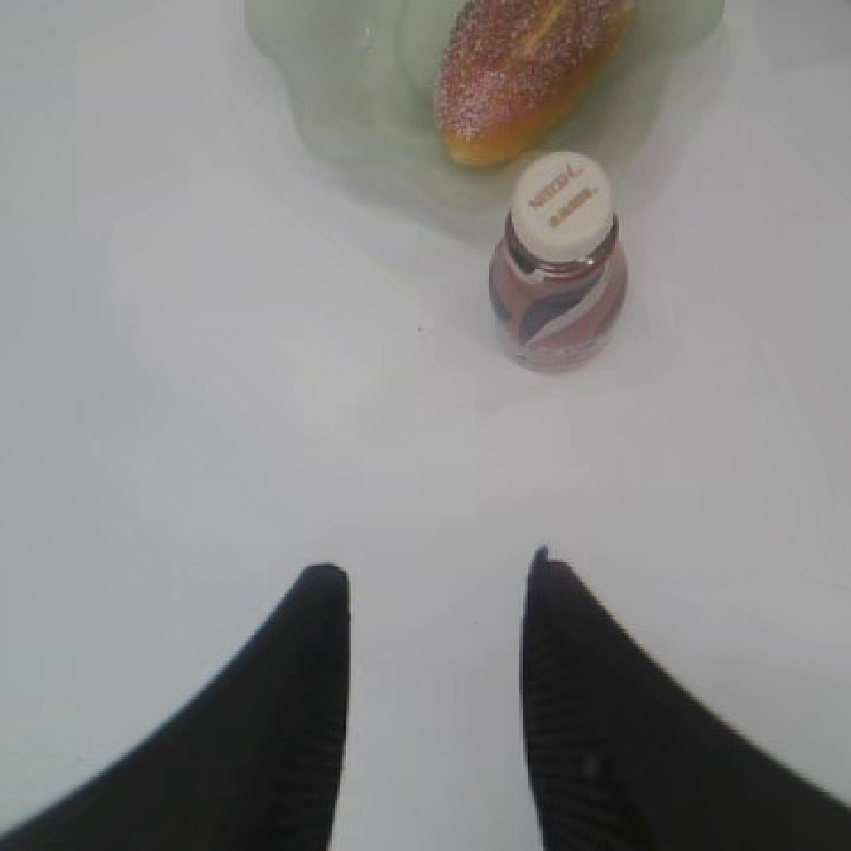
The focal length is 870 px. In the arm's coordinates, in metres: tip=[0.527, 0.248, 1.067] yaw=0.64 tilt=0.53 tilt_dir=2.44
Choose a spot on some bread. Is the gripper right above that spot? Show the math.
Bread: pixel (522, 61)
Spot straight below the gripper: (507, 552)
Offset right in the image ~ 0.009 m
Offset up in the image ~ 0.215 m
Image right, in the arm's axes = (cos(yaw), sin(yaw)) = (cos(0.64), sin(0.64)) = (0.802, 0.597)
Image up, in the arm's axes = (-sin(yaw), cos(yaw)) = (-0.597, 0.802)
Move = offset right * image right + offset up * image up = 0.009 * (0.802, 0.597) + 0.215 * (-0.597, 0.802) = (-0.121, 0.178) m
Goal = tip + move = (0.527, 0.248) + (-0.121, 0.178) = (0.406, 0.426) m
Distance to move = sqrt((-0.121)**2 + 0.178**2) = 0.215 m
Lined up (within 0.02 m)? 0.215 >= 0.02, so no
